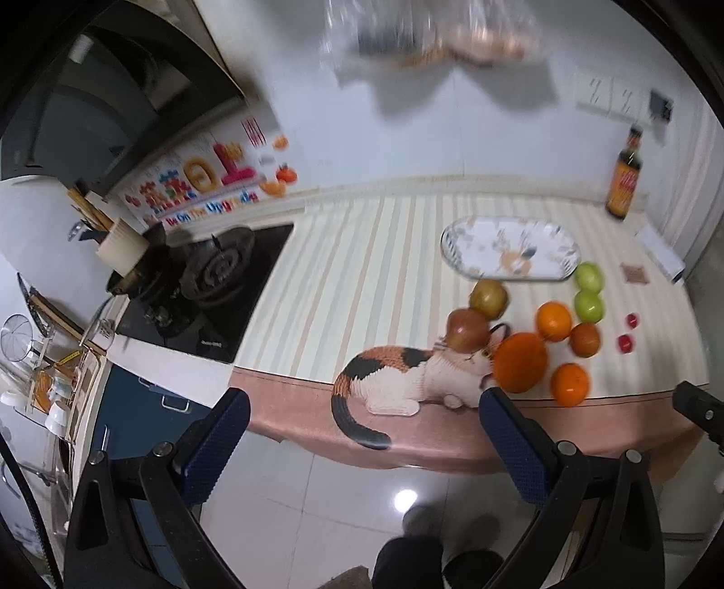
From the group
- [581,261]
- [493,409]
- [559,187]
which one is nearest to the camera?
[493,409]

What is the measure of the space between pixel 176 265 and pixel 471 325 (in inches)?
36.32

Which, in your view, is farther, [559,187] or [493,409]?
[559,187]

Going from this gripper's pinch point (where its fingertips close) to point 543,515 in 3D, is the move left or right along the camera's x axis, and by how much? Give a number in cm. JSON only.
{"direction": "right", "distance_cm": 4.3}

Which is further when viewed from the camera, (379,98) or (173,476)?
(379,98)

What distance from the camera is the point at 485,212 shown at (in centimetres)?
55.0

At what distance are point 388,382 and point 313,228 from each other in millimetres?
439

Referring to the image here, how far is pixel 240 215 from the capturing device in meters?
0.792

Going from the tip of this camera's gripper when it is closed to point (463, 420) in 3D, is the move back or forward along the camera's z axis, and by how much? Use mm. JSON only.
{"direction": "forward", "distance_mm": 214}

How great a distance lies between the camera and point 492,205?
0.559m

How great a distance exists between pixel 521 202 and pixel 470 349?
411mm

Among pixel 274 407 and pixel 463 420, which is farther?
pixel 274 407

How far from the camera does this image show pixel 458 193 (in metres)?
0.601

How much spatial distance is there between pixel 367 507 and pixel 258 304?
0.931 m

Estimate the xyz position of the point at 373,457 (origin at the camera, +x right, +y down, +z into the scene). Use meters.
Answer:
(0.016, 0.241, 0.402)

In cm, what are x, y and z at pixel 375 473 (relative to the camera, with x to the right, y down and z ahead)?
(4.9, 68.2, 100.3)

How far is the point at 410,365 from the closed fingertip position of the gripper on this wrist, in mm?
296

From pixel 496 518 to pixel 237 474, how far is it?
1.221m

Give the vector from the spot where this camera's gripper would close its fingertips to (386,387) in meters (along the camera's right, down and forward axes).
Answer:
(0.034, 0.084, 0.272)

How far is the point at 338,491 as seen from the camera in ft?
3.259

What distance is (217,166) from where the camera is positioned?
64.2cm

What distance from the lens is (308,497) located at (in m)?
1.002

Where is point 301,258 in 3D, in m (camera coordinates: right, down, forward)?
(-0.142, -0.111, 0.614)

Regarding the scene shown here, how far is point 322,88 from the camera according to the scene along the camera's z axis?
441 mm

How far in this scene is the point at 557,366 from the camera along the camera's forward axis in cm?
33.9

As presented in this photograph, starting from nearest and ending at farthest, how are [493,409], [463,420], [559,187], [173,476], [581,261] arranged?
[173,476] < [493,409] < [463,420] < [581,261] < [559,187]

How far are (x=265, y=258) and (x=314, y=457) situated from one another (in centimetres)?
91.3
